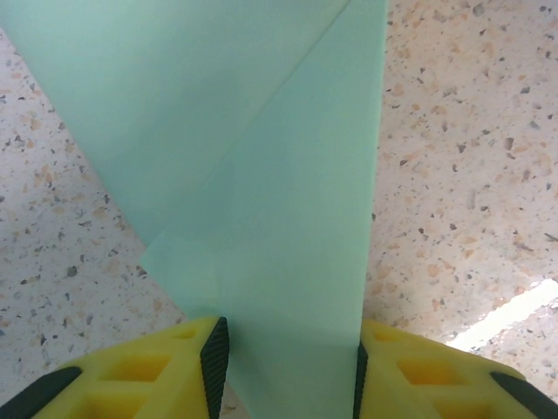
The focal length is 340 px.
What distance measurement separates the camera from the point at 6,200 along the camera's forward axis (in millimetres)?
112

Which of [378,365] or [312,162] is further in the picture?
[312,162]

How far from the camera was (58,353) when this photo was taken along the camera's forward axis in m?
0.105

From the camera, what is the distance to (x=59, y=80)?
0.373ft

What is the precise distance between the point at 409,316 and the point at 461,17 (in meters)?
0.088

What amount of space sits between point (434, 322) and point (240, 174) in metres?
0.069

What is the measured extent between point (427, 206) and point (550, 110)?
0.140 ft

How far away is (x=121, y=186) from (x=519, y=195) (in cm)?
11.7

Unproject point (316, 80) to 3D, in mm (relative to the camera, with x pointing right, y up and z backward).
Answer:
(11, 38, -102)

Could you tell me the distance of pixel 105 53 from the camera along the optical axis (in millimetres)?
112

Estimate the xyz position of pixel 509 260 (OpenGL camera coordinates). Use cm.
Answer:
(6.2, -1.4, -9.1)

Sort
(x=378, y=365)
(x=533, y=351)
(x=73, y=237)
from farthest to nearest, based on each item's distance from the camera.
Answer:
1. (x=73, y=237)
2. (x=533, y=351)
3. (x=378, y=365)

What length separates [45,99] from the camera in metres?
0.114

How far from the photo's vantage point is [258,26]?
106 millimetres

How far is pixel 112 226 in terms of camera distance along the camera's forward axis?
106 mm

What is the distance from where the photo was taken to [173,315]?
101mm

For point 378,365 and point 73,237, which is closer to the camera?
point 378,365

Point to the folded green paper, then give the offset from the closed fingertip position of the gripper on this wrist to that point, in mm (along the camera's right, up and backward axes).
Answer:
(261, 201), offset (-6, 37, -7)
